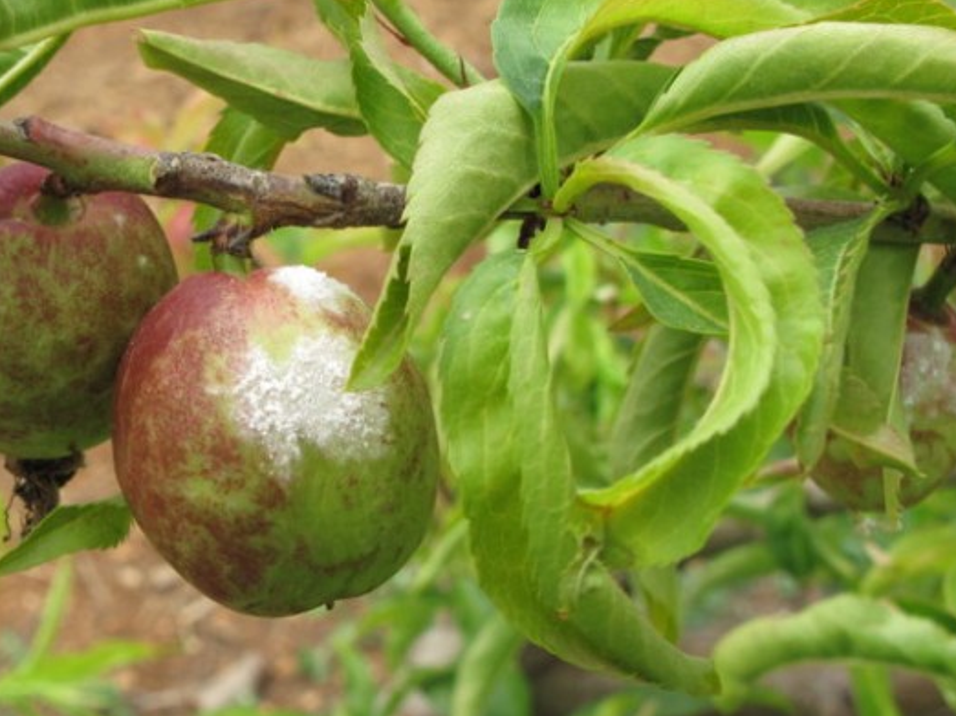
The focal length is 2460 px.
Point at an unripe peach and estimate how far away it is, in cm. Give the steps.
Pixel: (270, 444)
Edges: (182, 282), (358, 594)
Size in pixels = √((358 − 182)² + (594 − 282)²) = 358 px
Real size ≈ 4.3 cm
Depth = focal length × real size / size in pixels = 2460 × 4.3 / 358 = 29.5 cm
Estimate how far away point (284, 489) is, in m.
0.293
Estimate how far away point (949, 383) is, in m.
0.341
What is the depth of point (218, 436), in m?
0.294
